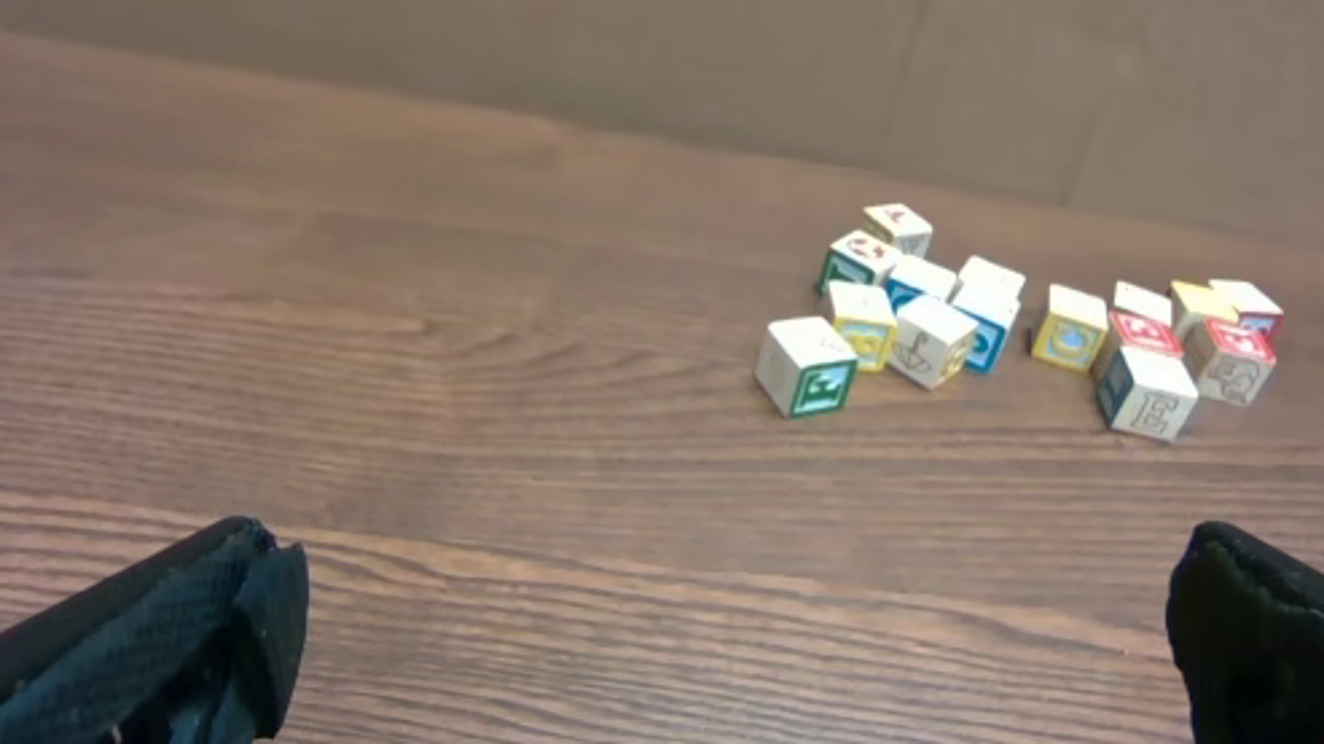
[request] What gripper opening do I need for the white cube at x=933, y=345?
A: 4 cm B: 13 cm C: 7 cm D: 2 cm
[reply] A
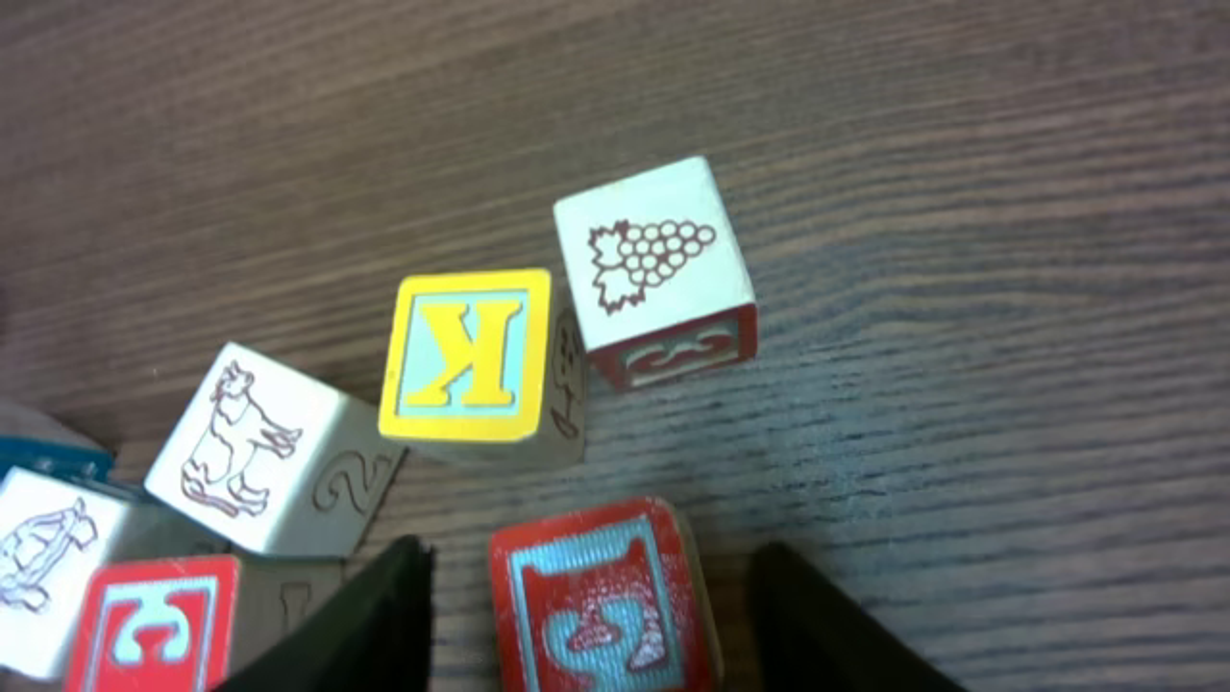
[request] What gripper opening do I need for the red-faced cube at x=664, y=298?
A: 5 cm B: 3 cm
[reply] B
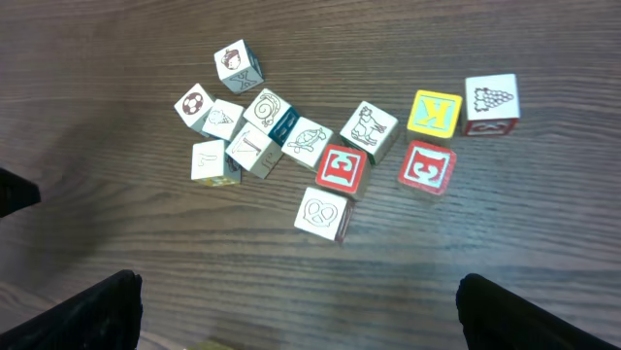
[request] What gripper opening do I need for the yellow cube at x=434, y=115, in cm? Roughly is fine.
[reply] 3 cm
